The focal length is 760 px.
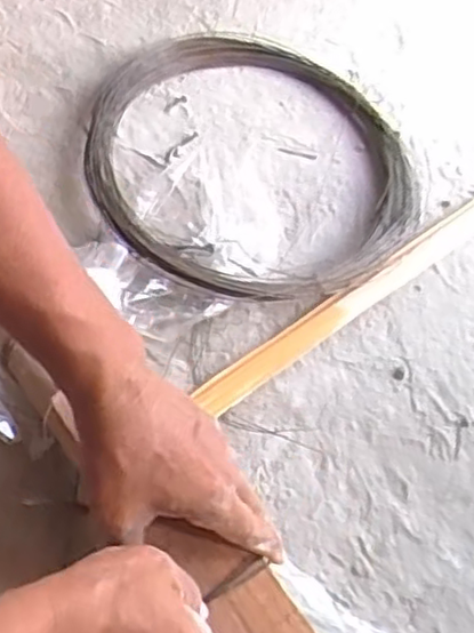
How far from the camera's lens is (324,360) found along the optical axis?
64.4 cm

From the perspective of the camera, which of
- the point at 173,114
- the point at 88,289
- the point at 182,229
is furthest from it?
the point at 173,114

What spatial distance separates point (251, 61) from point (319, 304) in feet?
0.848

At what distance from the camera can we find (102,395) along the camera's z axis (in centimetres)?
38.9

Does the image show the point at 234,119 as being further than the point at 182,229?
Yes

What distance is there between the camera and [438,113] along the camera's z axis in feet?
2.435

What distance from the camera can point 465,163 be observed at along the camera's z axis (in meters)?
0.720

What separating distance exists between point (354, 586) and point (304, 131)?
394 mm

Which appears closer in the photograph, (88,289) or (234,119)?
(88,289)

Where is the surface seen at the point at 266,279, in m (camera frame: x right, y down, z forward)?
(0.022, -0.031, 0.638)

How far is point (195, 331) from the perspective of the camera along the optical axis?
2.052 feet

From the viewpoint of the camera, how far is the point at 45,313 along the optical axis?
1.201 feet

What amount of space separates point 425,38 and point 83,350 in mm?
544

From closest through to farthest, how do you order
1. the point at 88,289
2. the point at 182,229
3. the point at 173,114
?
1. the point at 88,289
2. the point at 182,229
3. the point at 173,114

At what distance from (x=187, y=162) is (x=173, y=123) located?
5.9 cm

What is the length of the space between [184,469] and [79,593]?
86 mm

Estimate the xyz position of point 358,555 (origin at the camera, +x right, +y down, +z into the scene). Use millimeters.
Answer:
(86, 176, 587)

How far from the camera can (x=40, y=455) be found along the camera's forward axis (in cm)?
55.6

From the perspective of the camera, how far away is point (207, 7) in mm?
764

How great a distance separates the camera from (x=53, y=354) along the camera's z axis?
379 mm

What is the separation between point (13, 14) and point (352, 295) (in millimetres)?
441

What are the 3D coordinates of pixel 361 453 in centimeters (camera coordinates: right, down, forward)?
(9.4, 10.6, 61.9)
